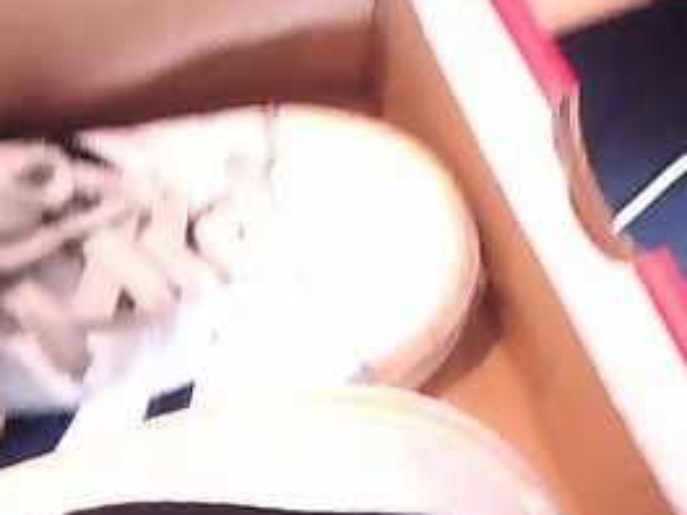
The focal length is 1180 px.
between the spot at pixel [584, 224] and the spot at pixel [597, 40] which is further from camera The spot at pixel [597, 40] is the farther one.
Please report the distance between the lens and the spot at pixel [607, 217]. Depth: 9.9 inches.
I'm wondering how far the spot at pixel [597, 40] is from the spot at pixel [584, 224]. That's roughly 6.2 inches.
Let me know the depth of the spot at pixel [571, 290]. Around 10.5 inches.
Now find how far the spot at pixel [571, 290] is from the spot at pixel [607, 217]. My estimate is 0.9 inches.
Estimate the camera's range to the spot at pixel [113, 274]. The depth is 10.5 inches.
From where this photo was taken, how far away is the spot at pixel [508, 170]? That's 11.0 inches.
